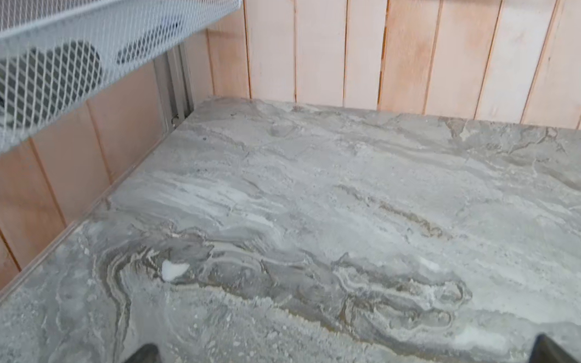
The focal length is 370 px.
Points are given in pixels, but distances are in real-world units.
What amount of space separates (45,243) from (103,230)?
57 mm

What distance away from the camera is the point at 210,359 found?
24.3 centimetres

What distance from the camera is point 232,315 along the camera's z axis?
0.27 metres

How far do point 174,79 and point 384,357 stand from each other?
1.414 ft

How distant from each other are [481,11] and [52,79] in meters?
0.43

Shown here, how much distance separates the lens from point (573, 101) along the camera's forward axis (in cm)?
42.8

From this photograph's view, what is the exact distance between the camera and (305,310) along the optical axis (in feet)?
0.86

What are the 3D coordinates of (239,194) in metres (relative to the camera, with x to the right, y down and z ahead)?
(-0.045, 0.011, 0.362)

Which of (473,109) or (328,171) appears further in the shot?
(473,109)

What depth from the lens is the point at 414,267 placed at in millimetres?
285

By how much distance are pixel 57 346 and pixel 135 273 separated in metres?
0.06

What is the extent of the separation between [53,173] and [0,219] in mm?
56

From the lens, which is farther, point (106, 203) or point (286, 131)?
point (286, 131)

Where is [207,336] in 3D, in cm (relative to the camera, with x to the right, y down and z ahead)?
(-5.0, 9.1, 25.5)

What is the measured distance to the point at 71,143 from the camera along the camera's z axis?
1.303 ft

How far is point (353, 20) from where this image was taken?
443 mm

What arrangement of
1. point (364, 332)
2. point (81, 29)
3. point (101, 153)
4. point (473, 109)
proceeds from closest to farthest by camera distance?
point (81, 29) → point (364, 332) → point (101, 153) → point (473, 109)

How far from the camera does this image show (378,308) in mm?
260

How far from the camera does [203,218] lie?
0.34m

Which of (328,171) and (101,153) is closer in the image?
(328,171)

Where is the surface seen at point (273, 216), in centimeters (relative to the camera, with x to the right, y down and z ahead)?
(-1.2, 2.8, 33.7)

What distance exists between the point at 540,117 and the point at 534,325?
32.2 centimetres

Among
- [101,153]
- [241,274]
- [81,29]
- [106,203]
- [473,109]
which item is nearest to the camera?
[81,29]
